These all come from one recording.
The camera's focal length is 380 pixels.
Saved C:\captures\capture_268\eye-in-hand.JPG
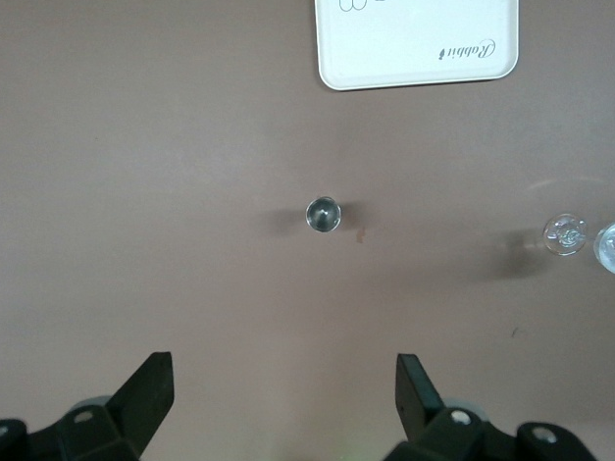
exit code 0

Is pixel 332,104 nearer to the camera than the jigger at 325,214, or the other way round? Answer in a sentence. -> The jigger at 325,214 is closer.
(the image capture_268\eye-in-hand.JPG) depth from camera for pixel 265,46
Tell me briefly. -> 60.6 centimeters from the camera.
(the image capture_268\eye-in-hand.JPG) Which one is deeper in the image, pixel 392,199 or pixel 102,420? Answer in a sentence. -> Pixel 392,199 is further.
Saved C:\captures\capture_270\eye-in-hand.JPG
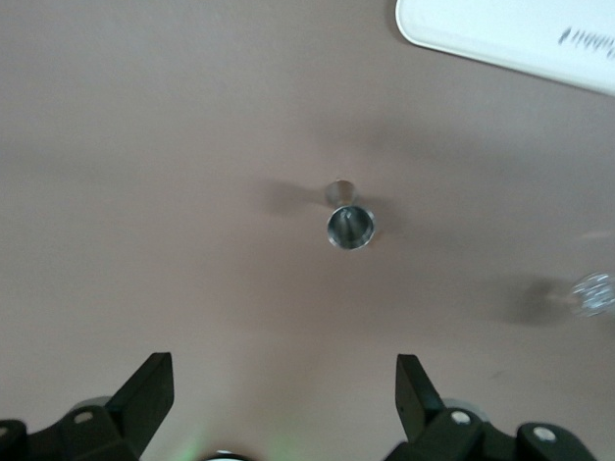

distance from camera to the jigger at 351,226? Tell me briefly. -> Roughly 38.9 centimeters.
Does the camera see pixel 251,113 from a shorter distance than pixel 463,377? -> Yes
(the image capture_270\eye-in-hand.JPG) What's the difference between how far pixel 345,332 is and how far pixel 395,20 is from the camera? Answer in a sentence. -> That's about 14.4 centimeters.
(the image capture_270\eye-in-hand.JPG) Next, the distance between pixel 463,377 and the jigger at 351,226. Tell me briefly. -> Looks like 36.9 centimeters.
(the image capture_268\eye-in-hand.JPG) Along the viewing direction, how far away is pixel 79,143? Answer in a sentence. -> It's roughly 63.8 centimeters from the lens.
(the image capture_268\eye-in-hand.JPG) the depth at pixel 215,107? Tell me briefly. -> Close to 62.1 centimeters.
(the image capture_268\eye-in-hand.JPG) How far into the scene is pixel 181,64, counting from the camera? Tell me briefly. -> 61.5 centimeters from the camera.
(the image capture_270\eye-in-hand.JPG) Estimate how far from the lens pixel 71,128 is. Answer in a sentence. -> I'd say 44.7 centimeters.
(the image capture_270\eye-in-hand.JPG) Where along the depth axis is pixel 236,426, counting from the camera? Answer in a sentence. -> It's 61.9 centimeters away.
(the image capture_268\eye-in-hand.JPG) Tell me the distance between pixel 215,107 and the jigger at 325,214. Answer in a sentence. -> I'd say 26.5 centimeters.
